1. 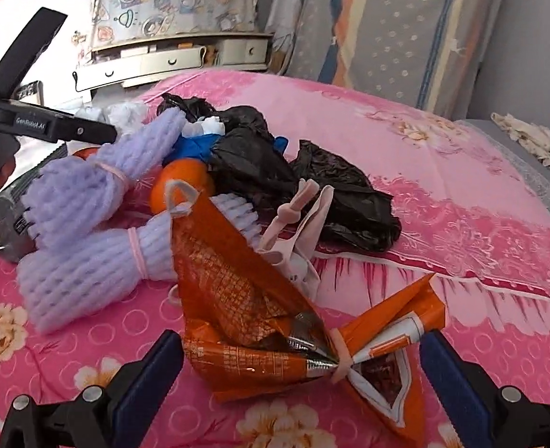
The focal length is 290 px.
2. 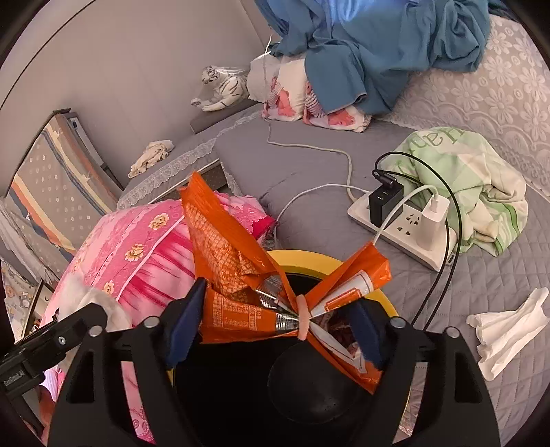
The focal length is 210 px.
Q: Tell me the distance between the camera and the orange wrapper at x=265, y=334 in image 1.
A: roughly 10.1 centimeters
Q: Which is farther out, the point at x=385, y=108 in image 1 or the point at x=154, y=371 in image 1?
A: the point at x=385, y=108 in image 1
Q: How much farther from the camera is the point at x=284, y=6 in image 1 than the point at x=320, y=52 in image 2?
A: 164.3 centimeters
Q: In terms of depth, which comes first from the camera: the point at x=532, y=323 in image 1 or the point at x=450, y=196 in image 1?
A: the point at x=532, y=323 in image 1
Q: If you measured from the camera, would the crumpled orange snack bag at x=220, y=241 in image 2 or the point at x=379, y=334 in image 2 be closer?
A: the point at x=379, y=334 in image 2
